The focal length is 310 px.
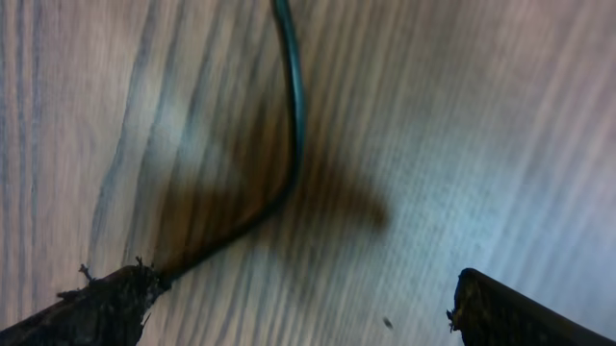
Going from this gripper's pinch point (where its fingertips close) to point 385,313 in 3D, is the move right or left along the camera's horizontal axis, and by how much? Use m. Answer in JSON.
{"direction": "right", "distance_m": 0.032}

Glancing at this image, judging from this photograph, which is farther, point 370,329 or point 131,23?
point 370,329

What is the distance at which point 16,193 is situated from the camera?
0.350 ft

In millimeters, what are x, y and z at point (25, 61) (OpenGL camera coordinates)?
(-88, 35, -98)

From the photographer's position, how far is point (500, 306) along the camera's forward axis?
7.6 centimetres

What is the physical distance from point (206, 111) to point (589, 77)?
0.434ft

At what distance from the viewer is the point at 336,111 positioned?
0.106 metres

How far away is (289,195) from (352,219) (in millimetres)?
25

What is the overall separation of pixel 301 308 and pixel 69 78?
114 mm

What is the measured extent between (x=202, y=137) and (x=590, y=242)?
153 millimetres

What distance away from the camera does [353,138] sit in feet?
0.355

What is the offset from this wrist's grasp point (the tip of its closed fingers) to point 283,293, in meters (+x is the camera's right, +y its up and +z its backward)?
(-0.008, -0.012, -0.025)

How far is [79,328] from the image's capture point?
6.6 cm

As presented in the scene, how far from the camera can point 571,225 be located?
11.9cm

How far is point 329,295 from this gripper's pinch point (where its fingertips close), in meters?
0.031

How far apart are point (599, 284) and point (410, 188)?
0.091 metres

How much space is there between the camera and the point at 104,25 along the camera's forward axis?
9.6 centimetres

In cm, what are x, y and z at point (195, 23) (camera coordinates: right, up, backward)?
(-3.4, 4.6, -9.7)

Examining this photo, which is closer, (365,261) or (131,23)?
(131,23)

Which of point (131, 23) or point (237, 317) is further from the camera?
point (237, 317)

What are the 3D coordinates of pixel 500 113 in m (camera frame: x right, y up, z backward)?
(0.069, 0.020, -0.109)

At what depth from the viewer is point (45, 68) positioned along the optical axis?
0.098m

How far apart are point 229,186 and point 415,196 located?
0.219 ft

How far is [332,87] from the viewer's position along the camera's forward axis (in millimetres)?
104

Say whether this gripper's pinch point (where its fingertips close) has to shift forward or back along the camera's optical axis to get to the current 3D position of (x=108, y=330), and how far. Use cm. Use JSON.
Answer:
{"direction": "back", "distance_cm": 1.8}
